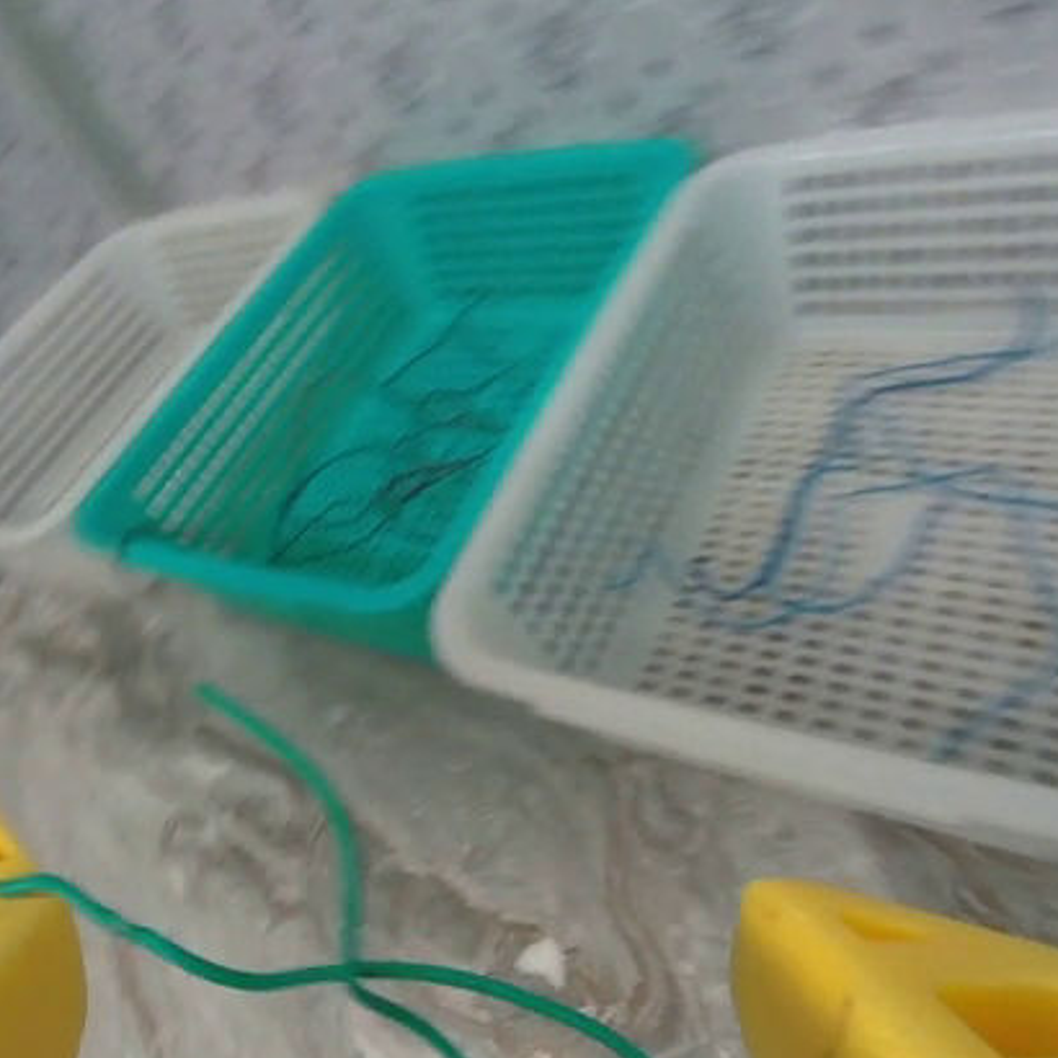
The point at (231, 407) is 3 inches above the work surface.
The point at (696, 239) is 4 inches above the work surface.
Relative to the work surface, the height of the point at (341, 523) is 0 inches.
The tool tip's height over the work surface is 12 inches.
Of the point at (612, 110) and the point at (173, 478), the point at (612, 110) is higher.
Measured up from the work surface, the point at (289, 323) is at 3 inches.
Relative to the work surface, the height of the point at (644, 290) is 4 inches.
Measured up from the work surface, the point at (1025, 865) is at 0 inches.
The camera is 16 inches above the work surface.
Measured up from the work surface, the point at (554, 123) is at 5 inches.
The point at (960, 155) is 4 inches above the work surface.
